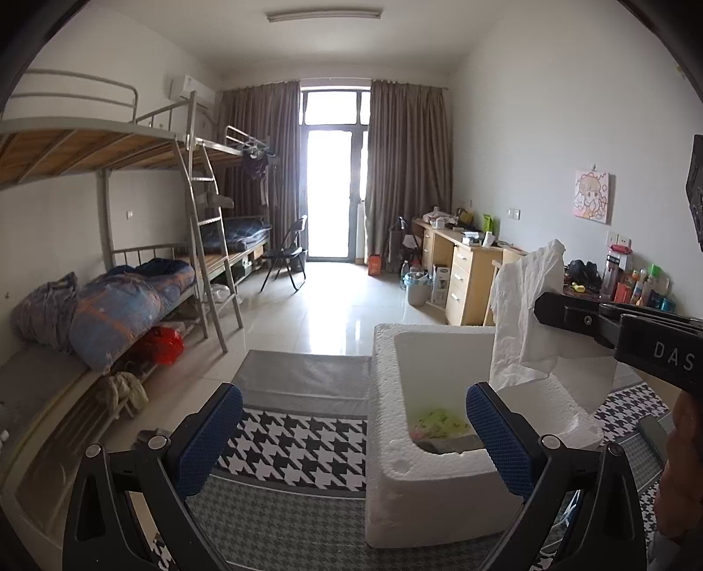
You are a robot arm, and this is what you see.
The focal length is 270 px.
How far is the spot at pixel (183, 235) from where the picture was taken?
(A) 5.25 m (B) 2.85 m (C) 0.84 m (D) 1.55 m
B
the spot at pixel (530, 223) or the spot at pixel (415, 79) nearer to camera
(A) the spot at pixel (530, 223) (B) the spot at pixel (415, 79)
A
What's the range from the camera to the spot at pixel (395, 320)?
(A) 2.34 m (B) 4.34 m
A
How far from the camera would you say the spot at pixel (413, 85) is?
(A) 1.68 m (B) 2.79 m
B
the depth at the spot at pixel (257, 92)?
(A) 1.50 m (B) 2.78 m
B
